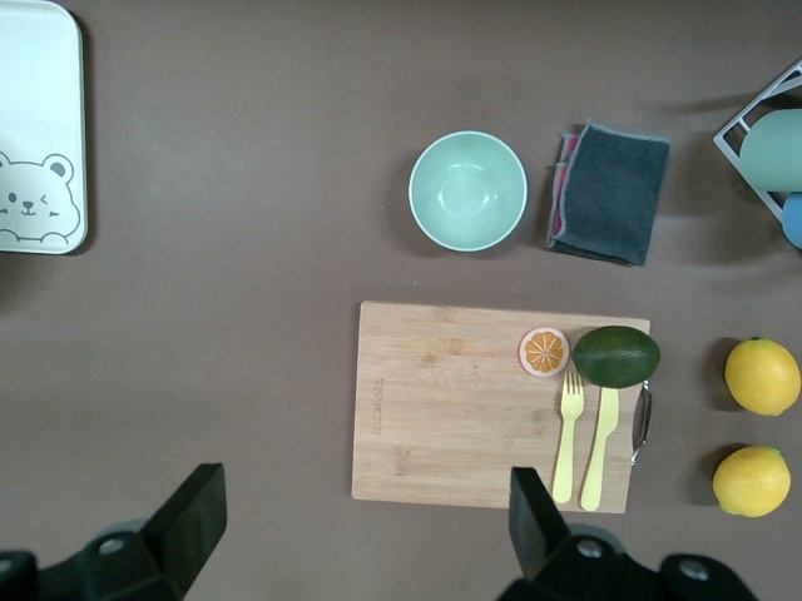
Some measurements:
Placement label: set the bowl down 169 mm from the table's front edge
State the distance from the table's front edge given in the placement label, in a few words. 169 mm
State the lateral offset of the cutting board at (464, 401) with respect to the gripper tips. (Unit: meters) 0.084m right
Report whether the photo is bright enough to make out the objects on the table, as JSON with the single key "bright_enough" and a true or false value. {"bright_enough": true}
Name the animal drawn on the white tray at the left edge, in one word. Bear
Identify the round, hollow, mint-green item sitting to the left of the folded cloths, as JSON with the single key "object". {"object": "bowl"}
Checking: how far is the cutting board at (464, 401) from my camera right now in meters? 0.559m
